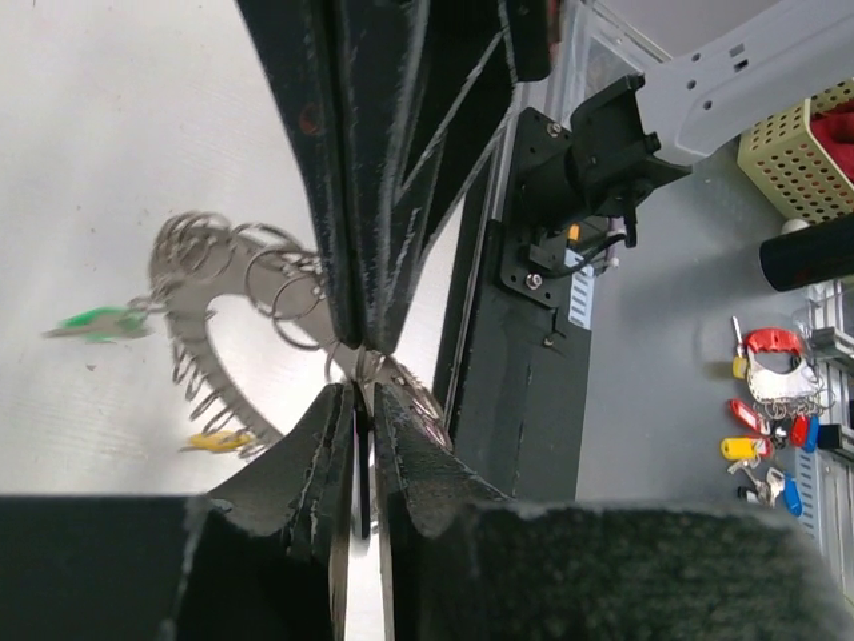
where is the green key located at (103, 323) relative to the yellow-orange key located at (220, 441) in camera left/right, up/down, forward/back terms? Left: 0.067 m / up: 0.073 m / back: 0.016 m
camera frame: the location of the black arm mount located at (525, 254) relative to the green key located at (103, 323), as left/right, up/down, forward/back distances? Right: 0.298 m / up: 0.062 m / forward: 0.169 m
